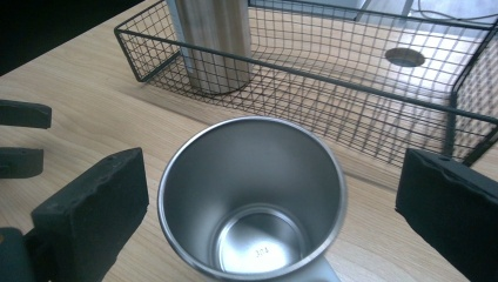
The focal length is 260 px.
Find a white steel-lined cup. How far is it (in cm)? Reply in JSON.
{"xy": [253, 199], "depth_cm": 17.9}
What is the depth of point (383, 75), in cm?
32.6
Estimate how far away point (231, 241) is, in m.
0.17
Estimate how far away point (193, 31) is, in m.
0.27
